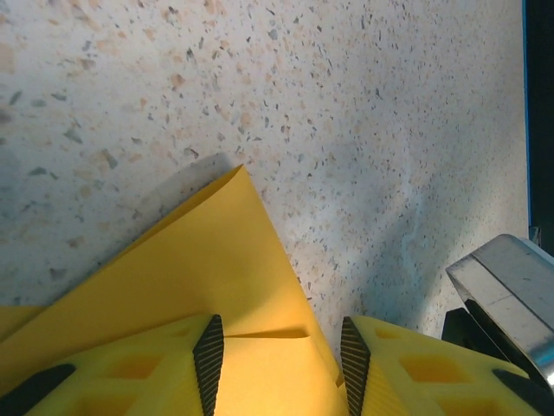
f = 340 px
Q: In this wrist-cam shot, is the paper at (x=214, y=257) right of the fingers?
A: no
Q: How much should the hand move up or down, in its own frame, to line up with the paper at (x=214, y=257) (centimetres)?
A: Jog 1.7 centimeters up.
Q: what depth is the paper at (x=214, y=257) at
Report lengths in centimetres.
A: I'd say 9.5 centimeters.
